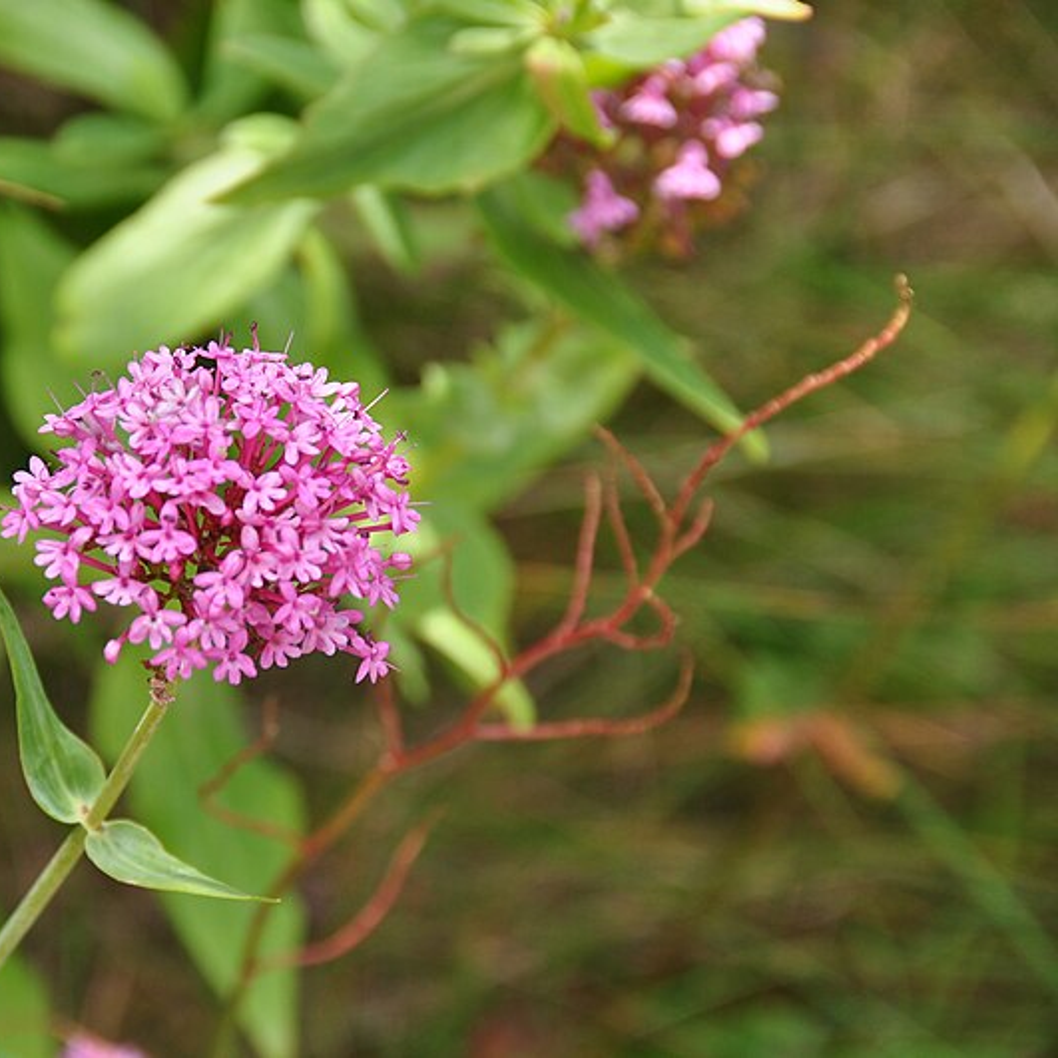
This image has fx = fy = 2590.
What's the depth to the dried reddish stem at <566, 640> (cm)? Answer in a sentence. In camera coordinates, the dried reddish stem at <566, 640> has a depth of 33.5 cm.
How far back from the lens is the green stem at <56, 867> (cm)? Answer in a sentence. The estimated depth of the green stem at <56, 867> from the camera is 27.3 cm.
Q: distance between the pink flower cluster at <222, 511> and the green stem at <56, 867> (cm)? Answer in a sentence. Taking depth into account, the pink flower cluster at <222, 511> and the green stem at <56, 867> are 4.4 cm apart.
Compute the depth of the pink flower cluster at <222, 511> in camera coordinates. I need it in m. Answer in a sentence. In camera coordinates, the pink flower cluster at <222, 511> has a depth of 0.260 m.
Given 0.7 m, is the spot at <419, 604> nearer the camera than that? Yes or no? yes
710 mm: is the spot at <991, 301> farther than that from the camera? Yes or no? no
